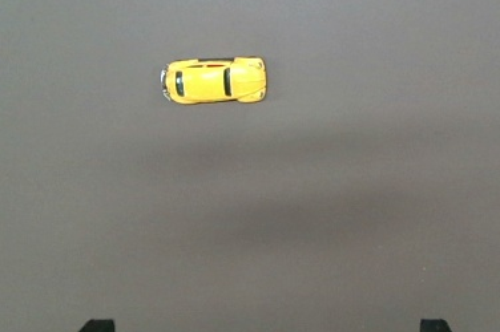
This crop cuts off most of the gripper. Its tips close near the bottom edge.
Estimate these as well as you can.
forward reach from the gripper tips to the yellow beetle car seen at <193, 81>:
0.369 m
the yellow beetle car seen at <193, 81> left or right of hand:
Left
